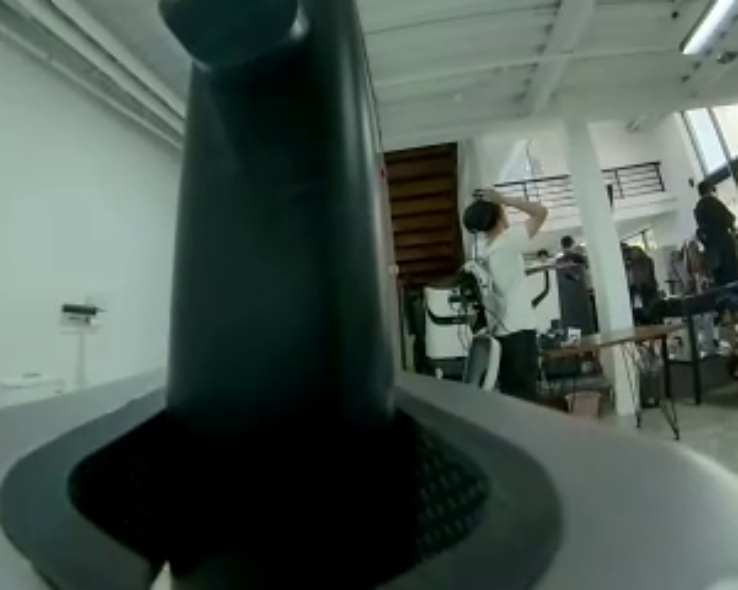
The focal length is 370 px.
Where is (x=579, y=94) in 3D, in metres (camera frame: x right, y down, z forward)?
(2.107, -1.743, 3.094)

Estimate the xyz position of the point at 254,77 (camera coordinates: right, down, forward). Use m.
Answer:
(-0.022, -0.044, 0.064)

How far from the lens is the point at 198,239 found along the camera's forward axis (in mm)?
69

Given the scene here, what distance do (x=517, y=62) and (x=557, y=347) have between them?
1.922 metres

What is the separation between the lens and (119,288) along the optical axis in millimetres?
2137

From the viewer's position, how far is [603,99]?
3.065m

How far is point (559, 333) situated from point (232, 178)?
2.692 metres

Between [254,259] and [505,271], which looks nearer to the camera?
[254,259]

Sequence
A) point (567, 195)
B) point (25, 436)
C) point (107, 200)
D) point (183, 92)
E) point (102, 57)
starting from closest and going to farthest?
point (25, 436), point (102, 57), point (107, 200), point (183, 92), point (567, 195)

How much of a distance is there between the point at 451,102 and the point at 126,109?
278.7 cm

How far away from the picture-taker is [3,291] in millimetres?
1294

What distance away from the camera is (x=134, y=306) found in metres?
2.285

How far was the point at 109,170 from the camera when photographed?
6.521ft

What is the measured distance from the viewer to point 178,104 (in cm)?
206.9

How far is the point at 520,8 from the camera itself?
1.981 metres

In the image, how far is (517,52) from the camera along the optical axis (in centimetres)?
246.2

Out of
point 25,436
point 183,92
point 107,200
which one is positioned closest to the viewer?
point 25,436

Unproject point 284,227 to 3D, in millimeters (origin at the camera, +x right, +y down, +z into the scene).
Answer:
(-16, -12, 68)

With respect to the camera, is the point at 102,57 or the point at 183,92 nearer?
the point at 102,57

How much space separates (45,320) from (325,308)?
2.264m

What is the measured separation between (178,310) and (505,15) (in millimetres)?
2870

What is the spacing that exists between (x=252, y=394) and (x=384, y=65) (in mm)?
2927
